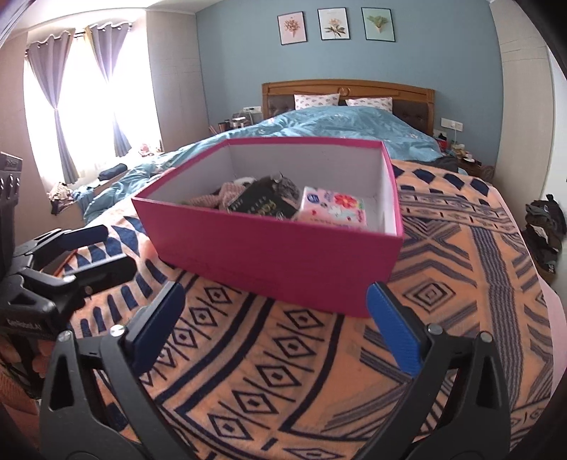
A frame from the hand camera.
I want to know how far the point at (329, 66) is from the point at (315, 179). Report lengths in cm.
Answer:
181.2 centimeters
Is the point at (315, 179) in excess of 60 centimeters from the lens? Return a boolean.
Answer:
False
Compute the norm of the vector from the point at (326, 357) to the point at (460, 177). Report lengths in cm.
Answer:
50.5 centimeters
